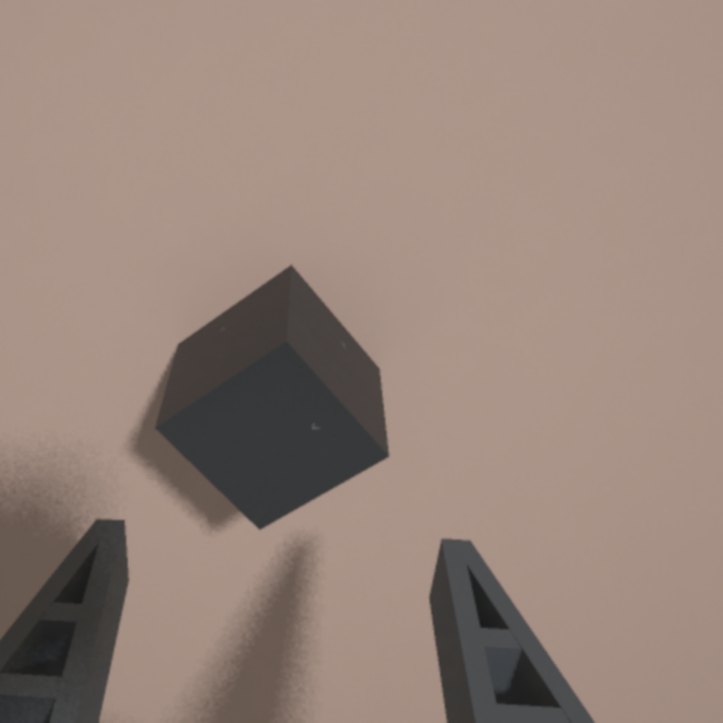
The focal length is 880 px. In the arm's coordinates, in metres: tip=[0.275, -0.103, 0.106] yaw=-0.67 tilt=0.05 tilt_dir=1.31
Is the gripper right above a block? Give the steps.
Block: pixel (274, 401)
Spot straight below the gripper: (285, 459)
Offset right in the picture ≈ -0.002 m
Offset up in the picture ≈ 0.014 m
Picture right, in the arm's axes = (cos(yaw), sin(yaw)) = (cos(-0.67), sin(-0.67)) = (0.784, -0.621)
Picture up, in the arm's axes = (-sin(yaw), cos(yaw)) = (0.621, 0.784)
Move = offset right × picture right + offset up × picture up = -0.002 × (0.784, -0.621) + 0.014 × (0.621, 0.784) = (0.007, 0.012) m
New position = tip + move = (0.275, -0.103) + (0.007, 0.012) = (0.282, -0.091) m
Distance to move = √(0.007² + 0.012²) = 0.014 m
Lined up (within 0.02 m)? 0.014 < 0.02, so yes
